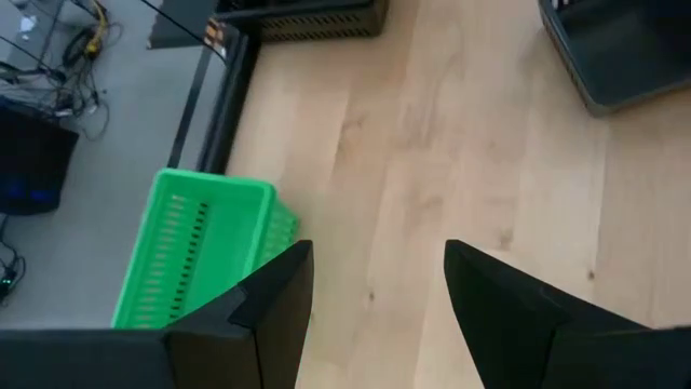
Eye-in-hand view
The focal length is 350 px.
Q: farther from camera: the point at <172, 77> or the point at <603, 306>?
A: point at <172, 77>
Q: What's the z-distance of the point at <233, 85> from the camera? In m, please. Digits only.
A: 0.33
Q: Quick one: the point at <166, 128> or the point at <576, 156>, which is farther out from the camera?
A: point at <166, 128>
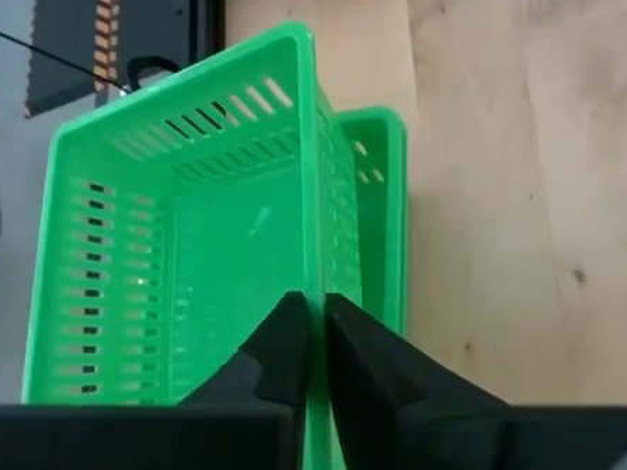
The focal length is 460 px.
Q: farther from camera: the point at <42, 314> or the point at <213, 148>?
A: point at <213, 148>
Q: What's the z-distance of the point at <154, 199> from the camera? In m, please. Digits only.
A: 0.20
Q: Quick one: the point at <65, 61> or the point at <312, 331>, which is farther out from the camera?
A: point at <65, 61>
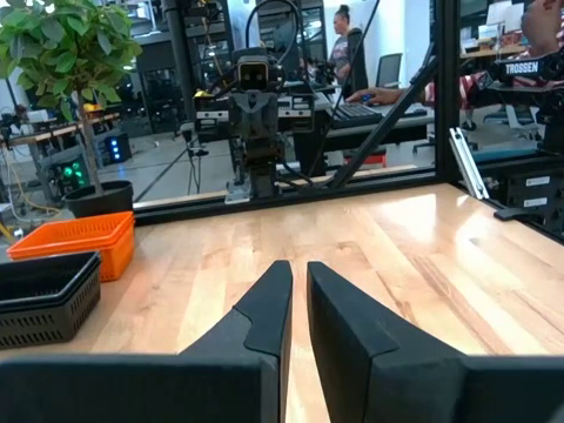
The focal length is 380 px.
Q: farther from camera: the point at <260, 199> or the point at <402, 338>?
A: point at <260, 199>
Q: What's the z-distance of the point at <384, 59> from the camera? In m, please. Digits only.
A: 3.97
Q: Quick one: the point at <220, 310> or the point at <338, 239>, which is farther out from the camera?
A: point at <338, 239>
